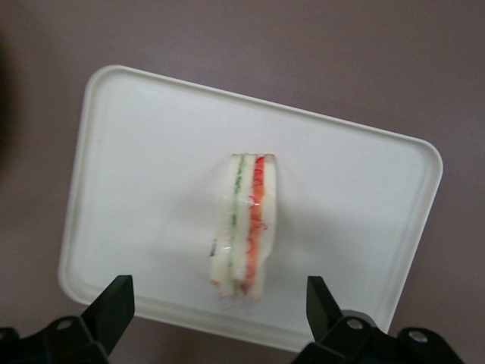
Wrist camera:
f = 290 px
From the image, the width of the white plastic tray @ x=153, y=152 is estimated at 27.2 centimeters.
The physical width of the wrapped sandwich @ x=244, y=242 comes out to 5.1 centimeters.
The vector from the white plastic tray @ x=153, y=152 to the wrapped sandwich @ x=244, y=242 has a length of 14.6 centimeters.
